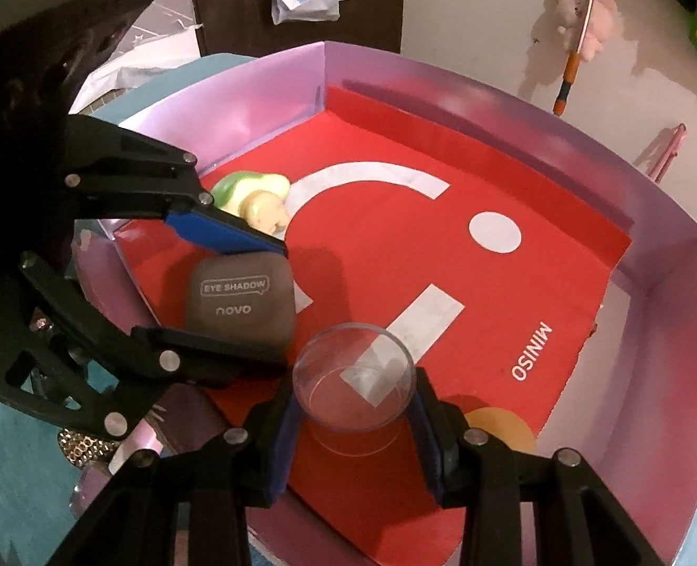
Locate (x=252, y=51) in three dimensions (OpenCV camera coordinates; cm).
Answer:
(-27.0, -64.8, 70.0)

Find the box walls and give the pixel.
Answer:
(668,256)

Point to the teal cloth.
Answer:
[2, 482]

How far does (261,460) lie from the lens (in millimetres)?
71

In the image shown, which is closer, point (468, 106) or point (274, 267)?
point (274, 267)

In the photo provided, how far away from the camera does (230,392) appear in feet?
0.410

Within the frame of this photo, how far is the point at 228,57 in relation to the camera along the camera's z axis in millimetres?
428

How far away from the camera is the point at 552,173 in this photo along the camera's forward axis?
0.529 feet

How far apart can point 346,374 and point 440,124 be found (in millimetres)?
183

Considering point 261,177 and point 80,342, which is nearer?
point 80,342

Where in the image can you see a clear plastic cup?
(354, 385)

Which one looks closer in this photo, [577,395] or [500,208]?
[577,395]

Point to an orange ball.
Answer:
[503,429]

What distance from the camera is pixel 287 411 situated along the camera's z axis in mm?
90

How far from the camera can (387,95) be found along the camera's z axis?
0.213 m

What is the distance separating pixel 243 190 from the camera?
14.8 centimetres

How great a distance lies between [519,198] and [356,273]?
0.118 meters

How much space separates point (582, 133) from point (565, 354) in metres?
0.123

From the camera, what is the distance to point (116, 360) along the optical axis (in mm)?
75

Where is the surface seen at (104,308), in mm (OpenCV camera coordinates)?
(-107, 10, 111)

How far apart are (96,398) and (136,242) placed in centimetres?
14.1
